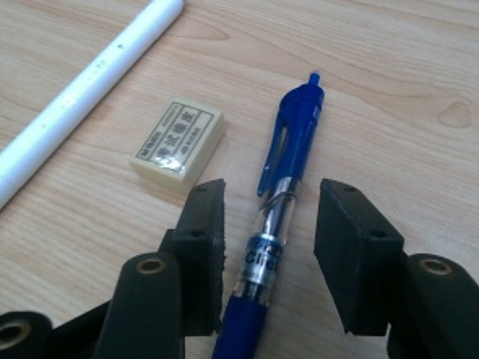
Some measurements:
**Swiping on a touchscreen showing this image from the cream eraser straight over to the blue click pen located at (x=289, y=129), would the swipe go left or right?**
right

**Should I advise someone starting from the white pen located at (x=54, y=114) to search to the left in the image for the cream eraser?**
no

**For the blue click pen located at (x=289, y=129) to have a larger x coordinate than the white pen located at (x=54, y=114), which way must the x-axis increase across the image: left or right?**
right

